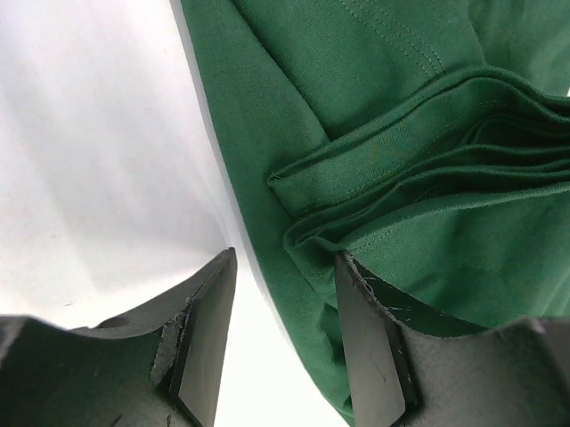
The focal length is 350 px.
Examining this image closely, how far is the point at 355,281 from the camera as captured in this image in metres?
0.107

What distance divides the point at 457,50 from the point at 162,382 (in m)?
0.145

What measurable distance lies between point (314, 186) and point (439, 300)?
86 mm

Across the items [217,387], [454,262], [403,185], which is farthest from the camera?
[454,262]

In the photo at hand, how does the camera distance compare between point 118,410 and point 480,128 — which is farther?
point 480,128

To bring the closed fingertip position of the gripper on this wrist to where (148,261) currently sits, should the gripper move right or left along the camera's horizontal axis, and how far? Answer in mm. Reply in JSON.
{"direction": "left", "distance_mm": 56}

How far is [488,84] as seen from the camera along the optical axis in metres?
0.135

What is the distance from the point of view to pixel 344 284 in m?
0.123

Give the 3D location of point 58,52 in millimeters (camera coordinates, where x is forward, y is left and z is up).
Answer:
(108, 72, 52)

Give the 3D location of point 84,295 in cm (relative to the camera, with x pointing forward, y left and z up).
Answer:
(13.7, 8.1, -3.2)

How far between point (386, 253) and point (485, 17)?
4.07 inches

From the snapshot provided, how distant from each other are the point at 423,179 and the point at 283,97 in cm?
6.6

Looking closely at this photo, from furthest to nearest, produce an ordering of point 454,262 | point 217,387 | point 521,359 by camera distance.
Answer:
1. point 454,262
2. point 217,387
3. point 521,359

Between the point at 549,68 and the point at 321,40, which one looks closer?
the point at 321,40

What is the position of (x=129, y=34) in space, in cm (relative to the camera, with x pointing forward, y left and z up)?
(11.4, 5.2, 6.0)

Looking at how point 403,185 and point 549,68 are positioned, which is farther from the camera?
point 549,68

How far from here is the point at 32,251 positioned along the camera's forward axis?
12.5cm

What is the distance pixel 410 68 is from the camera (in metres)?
0.130

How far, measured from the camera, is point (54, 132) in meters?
0.115

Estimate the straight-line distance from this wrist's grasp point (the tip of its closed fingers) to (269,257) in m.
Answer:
0.009

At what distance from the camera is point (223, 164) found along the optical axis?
14.1 cm

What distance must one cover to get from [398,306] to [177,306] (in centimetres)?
5.5

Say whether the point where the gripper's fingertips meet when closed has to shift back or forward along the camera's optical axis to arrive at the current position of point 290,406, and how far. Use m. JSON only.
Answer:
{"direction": "forward", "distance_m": 0.057}

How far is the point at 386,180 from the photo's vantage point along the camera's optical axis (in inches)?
5.59

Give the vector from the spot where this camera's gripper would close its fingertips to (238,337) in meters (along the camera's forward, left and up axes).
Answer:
(0.024, 0.023, -0.043)

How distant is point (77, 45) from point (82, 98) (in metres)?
0.016

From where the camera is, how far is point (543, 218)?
0.164 meters
